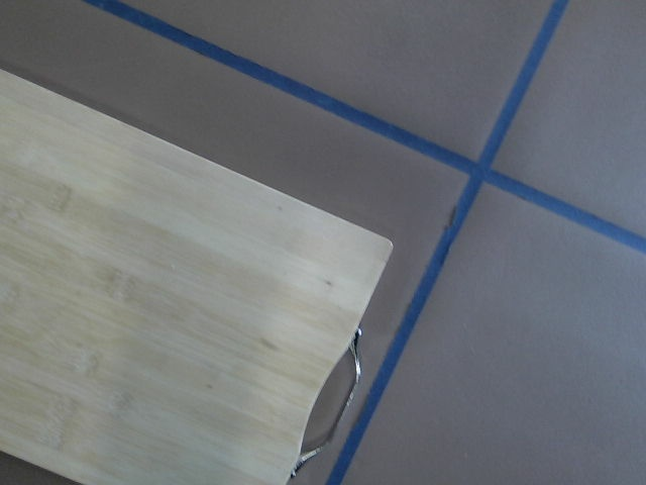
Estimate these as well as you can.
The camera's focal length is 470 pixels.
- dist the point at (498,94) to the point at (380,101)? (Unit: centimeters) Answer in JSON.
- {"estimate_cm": 8.4}
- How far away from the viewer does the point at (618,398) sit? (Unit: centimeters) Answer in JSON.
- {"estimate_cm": 34.1}
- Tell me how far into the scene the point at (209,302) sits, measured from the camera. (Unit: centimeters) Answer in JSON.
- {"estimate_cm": 31.9}
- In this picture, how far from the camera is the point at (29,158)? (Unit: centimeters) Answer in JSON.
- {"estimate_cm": 31.4}
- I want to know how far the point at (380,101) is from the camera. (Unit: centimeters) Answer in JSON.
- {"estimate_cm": 32.9}
